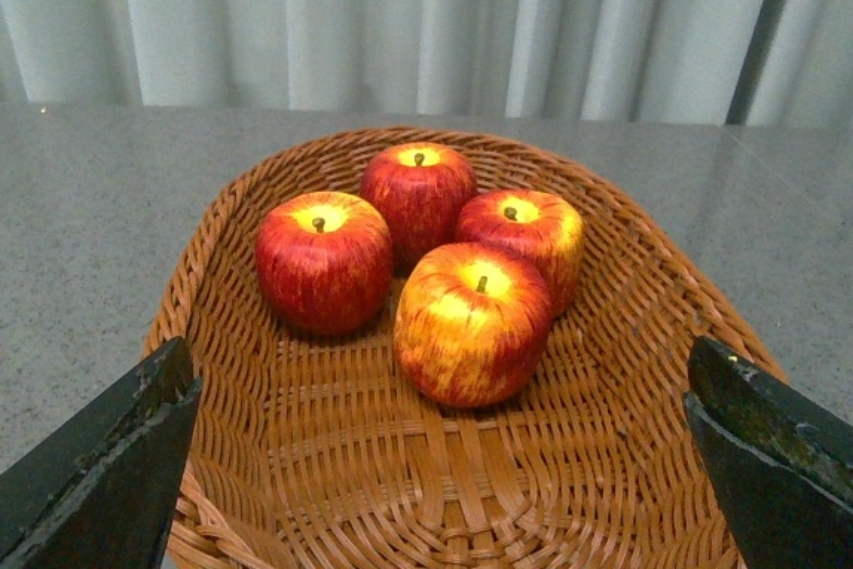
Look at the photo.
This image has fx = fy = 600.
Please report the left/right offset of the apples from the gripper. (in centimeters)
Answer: right 3.1
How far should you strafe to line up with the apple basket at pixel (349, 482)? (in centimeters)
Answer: left 2.0
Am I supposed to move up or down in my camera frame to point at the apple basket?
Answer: down
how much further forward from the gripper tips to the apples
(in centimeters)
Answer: 11.2
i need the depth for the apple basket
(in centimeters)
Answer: 23.8
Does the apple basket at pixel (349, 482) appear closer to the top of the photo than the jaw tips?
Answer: no
